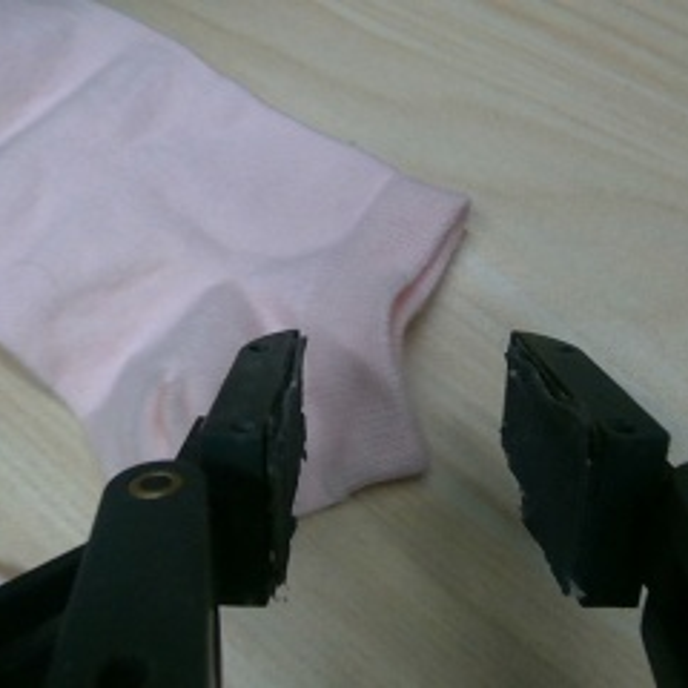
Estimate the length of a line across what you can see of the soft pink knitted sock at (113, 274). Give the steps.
Physical size ~ 8.3 cm
Edge pixels: (54, 385), (220, 78)
Size in the image = sqrt((220 - 54)**2 + (385 - 78)**2) = 349 px
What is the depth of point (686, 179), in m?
0.13
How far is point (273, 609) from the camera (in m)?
0.12
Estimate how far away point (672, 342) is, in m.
0.12
